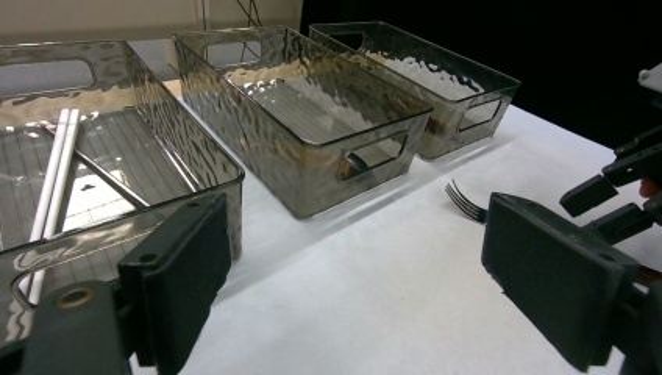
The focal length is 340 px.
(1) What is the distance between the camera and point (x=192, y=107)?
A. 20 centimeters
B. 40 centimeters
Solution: B. 40 centimeters
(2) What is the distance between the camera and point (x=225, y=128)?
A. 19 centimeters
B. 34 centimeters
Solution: B. 34 centimeters
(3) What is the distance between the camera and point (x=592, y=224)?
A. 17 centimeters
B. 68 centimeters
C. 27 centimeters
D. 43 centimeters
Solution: C. 27 centimeters
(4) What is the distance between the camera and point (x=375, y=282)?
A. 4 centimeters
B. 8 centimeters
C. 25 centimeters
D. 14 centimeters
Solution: C. 25 centimeters
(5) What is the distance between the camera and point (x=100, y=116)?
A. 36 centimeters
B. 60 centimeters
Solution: A. 36 centimeters
